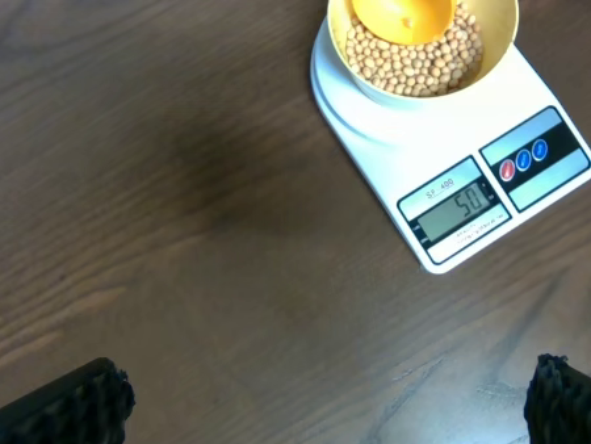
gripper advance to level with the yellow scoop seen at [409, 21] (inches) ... 9.7
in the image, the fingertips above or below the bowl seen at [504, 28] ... below
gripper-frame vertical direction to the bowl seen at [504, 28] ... up
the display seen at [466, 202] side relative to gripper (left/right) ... right
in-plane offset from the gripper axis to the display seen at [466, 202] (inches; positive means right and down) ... 3.9, 1.7
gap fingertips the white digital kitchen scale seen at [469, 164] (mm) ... 255
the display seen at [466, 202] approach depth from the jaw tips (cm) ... 22.0
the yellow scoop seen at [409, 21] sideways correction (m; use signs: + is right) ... 0.052
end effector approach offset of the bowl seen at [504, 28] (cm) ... 23.7
